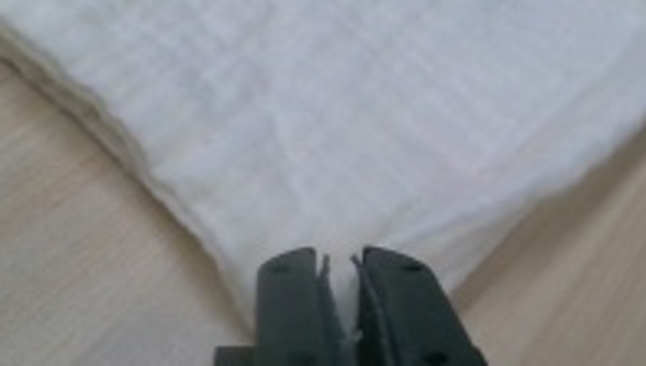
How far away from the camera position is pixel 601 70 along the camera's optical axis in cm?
17.5

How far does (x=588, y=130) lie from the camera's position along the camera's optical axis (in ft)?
0.52

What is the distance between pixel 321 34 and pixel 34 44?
2.35 inches

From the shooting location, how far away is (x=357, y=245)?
0.11 m

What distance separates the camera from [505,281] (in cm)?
14.4

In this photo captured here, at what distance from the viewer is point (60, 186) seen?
0.439 ft

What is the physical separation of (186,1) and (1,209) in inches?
2.30

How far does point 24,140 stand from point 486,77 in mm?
98

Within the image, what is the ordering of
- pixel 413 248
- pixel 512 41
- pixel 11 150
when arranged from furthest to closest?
pixel 512 41 > pixel 11 150 > pixel 413 248

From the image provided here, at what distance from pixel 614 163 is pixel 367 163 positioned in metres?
0.07

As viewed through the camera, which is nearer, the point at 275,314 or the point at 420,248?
the point at 275,314

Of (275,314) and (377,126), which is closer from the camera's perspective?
(275,314)

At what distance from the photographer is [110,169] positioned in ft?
0.43

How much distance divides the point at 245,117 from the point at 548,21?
0.09 meters

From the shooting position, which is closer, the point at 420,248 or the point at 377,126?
the point at 420,248

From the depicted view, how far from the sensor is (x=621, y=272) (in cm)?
15.3

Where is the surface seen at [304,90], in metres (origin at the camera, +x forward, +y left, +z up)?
(0.143, 0.004, 0.018)

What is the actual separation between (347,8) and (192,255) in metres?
0.07

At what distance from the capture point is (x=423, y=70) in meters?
0.16

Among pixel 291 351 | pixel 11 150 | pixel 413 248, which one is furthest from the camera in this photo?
pixel 11 150

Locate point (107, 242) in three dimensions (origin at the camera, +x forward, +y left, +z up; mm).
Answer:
(129, 40, -11)

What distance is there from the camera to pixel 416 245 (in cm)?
11.6

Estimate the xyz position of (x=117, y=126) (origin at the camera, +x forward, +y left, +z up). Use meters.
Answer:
(0.126, 0.037, 0.010)
